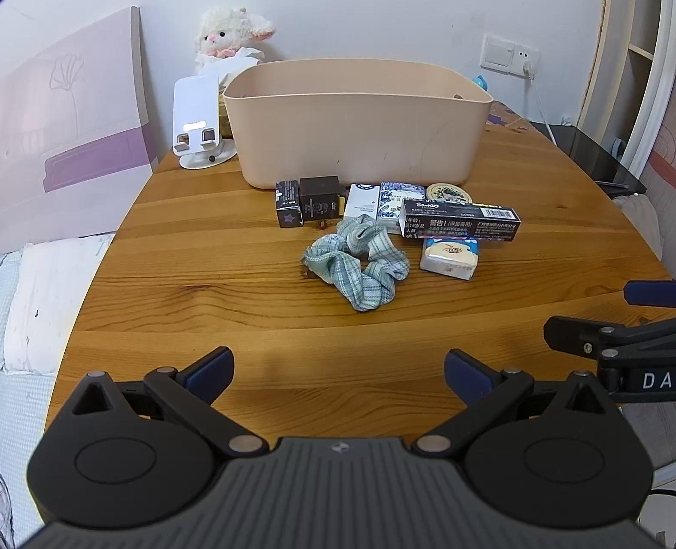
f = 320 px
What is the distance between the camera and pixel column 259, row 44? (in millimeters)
Approx. 550 mm.
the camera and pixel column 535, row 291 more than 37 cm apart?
No.
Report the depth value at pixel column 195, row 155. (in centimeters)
Approx. 42.6 cm.
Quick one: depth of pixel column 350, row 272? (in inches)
Approx. 9.1 in.
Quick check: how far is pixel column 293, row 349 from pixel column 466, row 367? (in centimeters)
Approx. 13.9 cm.
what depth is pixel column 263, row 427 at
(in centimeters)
Approx. 18.6 cm.
